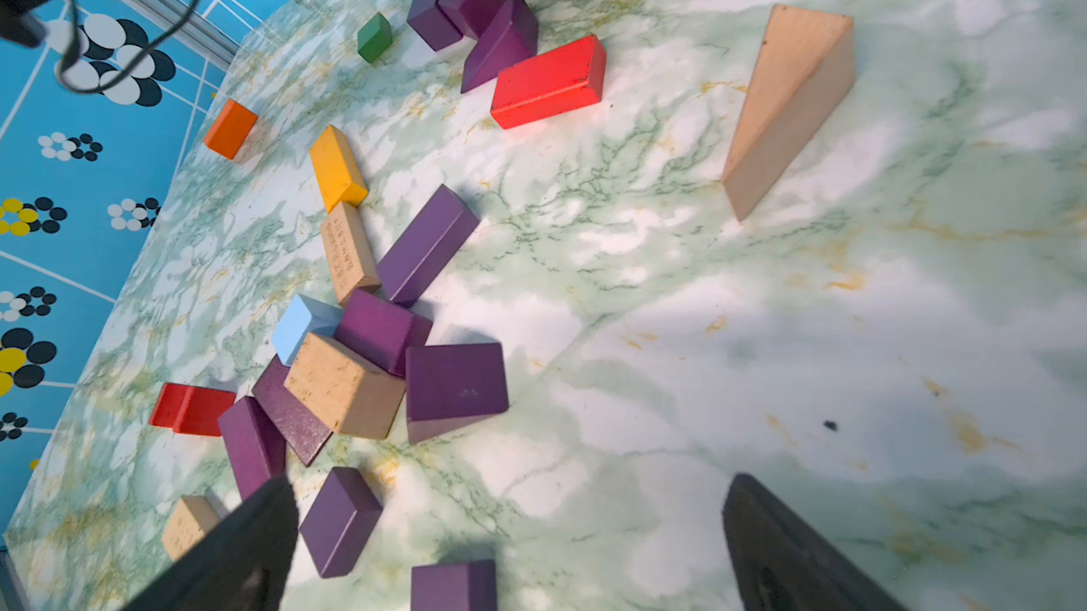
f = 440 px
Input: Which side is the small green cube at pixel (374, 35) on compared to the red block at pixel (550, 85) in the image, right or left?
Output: left
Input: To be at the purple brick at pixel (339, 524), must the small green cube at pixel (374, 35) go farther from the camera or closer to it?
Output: closer
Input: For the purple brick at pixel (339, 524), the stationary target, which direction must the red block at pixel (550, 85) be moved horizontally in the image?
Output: left
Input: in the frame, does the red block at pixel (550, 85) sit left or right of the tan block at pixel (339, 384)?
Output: right
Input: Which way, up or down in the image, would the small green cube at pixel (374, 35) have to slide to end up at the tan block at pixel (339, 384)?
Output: down
